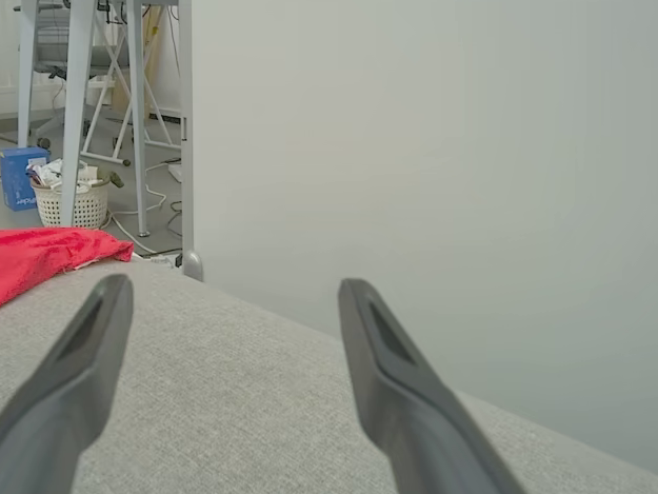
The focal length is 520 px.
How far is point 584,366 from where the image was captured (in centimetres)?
52.0

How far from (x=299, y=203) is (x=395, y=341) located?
57.3cm

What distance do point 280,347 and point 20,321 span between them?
19.6cm

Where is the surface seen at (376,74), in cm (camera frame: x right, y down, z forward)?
(4.7, -17.9, 55.7)

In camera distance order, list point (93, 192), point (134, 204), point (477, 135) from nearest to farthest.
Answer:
point (477, 135) < point (93, 192) < point (134, 204)

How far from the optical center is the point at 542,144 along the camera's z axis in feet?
1.611

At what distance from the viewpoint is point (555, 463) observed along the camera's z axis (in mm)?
311

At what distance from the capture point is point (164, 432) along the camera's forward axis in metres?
0.269

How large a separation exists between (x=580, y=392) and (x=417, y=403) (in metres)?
0.507

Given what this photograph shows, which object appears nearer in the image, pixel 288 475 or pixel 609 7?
pixel 288 475

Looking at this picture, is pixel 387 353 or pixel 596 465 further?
pixel 596 465

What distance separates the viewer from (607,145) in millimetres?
465

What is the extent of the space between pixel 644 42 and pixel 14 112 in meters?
3.269

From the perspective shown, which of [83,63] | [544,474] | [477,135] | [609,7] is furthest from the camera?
[83,63]

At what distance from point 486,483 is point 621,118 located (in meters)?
0.455

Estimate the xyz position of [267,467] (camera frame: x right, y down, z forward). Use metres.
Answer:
(-0.030, 0.110, 0.259)

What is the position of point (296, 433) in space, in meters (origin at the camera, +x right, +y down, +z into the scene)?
(-0.018, 0.102, 0.286)

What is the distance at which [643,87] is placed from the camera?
1.448 feet

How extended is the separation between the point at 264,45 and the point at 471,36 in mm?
245

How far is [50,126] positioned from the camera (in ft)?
8.211

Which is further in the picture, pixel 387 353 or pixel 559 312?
pixel 559 312

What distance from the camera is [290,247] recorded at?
0.687 m

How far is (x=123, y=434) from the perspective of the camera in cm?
26.2
